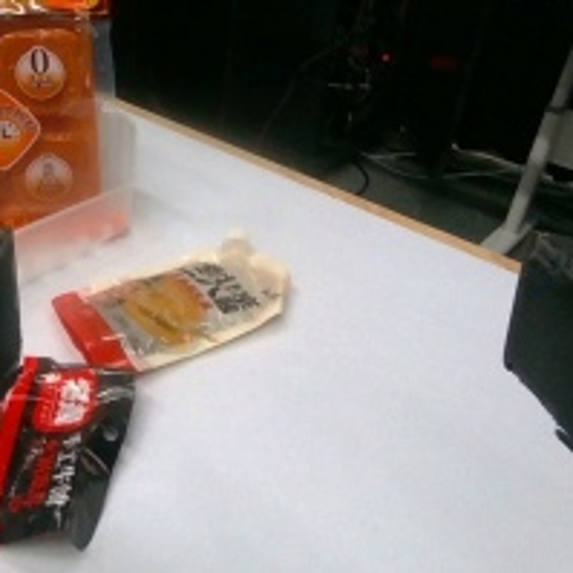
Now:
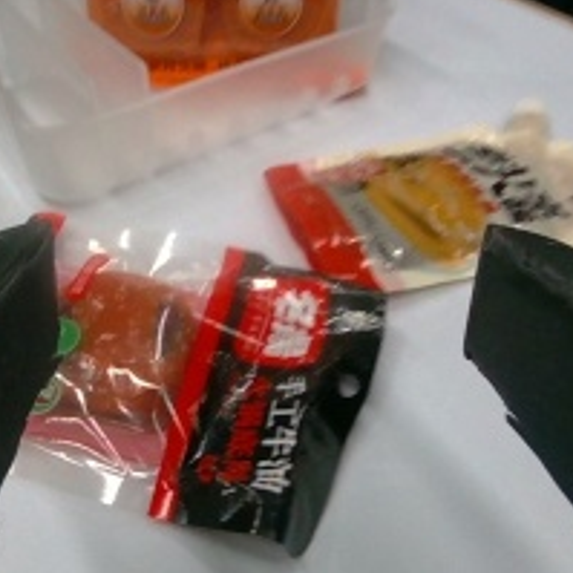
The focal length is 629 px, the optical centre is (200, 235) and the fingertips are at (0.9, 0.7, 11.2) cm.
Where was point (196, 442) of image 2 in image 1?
[8, 488]
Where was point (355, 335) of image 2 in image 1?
[118, 402]
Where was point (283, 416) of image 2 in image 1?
[66, 459]
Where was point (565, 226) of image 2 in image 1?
[258, 312]
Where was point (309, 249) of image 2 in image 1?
[84, 349]
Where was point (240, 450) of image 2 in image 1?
[38, 486]
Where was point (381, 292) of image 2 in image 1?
[136, 371]
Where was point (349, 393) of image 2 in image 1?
[111, 437]
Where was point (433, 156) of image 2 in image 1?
[171, 275]
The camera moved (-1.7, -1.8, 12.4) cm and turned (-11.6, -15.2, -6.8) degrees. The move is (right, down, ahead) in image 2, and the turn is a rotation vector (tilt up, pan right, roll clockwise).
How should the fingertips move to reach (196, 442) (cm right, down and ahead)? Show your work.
Same point in image 1: (8, 488)
Lens distortion: small
With the camera's turn undone = (8, 488) rotated by (11.6, 15.2, 6.8) degrees = (168, 329)
Shift in y = 329 - 442 = -113 px
Pixels from centre = 329 - 235 = 94 px
Depth = (focal length * move down - pixels from centre * move ahead) / shift = (629 * (-1.8) - 94 * 12.4) / (-113) = (-1132.2 - 1165.6) / (-113) = -2297.8 / (-113) = 20.3 cm
Right of the camera = (x - centre x) * depth / focal length = (196 - 200) * 20.3 / 629 = -0.1 cm
Down from the camera = (y - centre y) * depth / focal length = (442 - 235) * 20.3 / 629 = 6.7 cm
From the fingertips = (right, down, depth) - fingertips = (-0.1, 6.7, 20.3) - (0.9, 0.7, 11.2) = (-1.0, 6.0, 9.1) cm
Between the fingers? no
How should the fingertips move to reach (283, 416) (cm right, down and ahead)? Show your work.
Same point in image 1: (66, 459)
Lens distortion: small
With the camera's turn undone = (66, 459) rotated by (11.6, 15.2, 6.8) degrees = (221, 313)
Shift in y = 313 - 416 = -103 px
Pixels from centre = 313 - 235 = 78 px
Depth = (focal length * move down - pixels from centre * move ahead) / shift = (629 * (-1.8) - 78 * 12.4) / (-103) = (-1132.2 - 967.2) / (-103) = -2099.4 / (-103) = 20.4 cm
Right of the camera = (x - centre x) * depth / focal length = (283 - 200) * 20.4 / 629 = 2.7 cm
Down from the camera = (y - centre y) * depth / focal length = (416 - 235) * 20.4 / 629 = 5.9 cm
From the fingertips = (right, down, depth) - fingertips = (2.7, 5.9, 20.4) - (0.9, 0.7, 11.2) = (1.8, 5.2, 9.2) cm
Between the fingers? no
